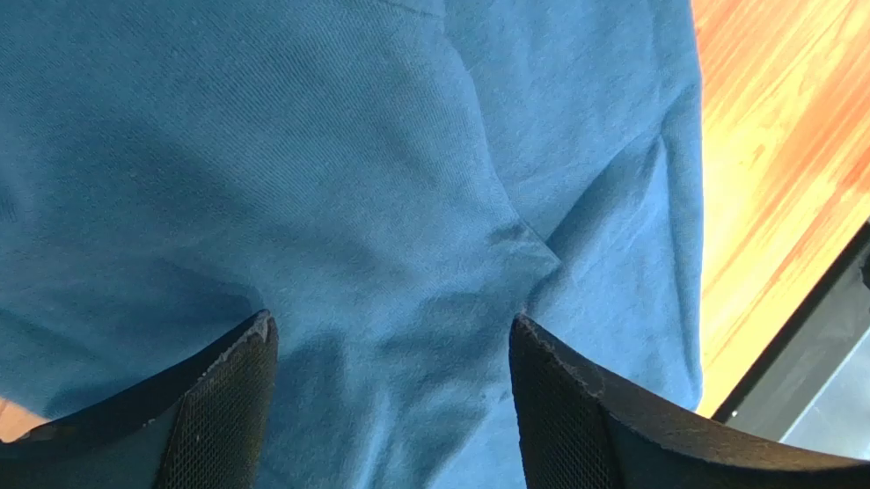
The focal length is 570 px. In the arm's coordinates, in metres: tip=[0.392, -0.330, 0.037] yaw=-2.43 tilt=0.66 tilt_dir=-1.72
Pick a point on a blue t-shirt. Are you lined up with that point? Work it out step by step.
Blue t-shirt: at (179, 127)
Going straight down, the gripper lands at: (358, 292)
Error right in the picture ≈ -0.041 m
Error up in the picture ≈ 0.053 m
Picture right, in the arm's axes = (cos(yaw), sin(yaw)) = (cos(-2.43), sin(-2.43)) = (-0.757, -0.653)
Picture up, in the arm's axes = (-sin(yaw), cos(yaw)) = (0.653, -0.757)
Move = error right · picture right + error up · picture up = -0.041 · (-0.757, -0.653) + 0.053 · (0.653, -0.757) = (0.066, -0.013) m
Target = tip + move = (0.392, -0.330) + (0.066, -0.013) = (0.458, -0.343) m
Distance to move = √(0.066² + (-0.013)²) = 0.067 m
Lined up (within 0.02 m)? 0.067 ≥ 0.02, so no
